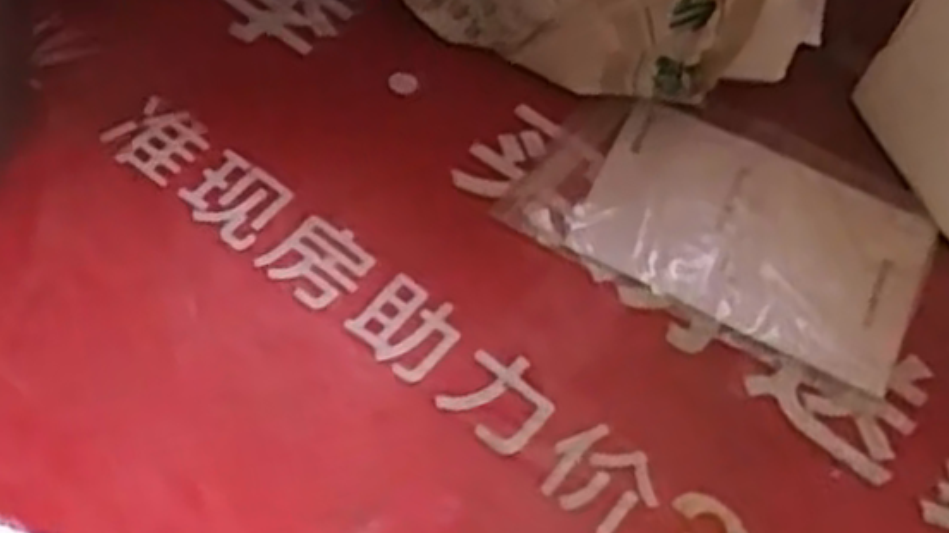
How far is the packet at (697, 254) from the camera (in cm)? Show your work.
Edge pixels: (552, 149), (915, 310)
Actual size ~ 23.8 cm
Size in the image = sqrt((915 - 552)**2 + (310 - 149)**2) = 397 px
Focal length ~ 1250 px
Distance from the camera = focal length * actual size / size in the image = 1250 * 23.8 / 397 = 74.9 cm
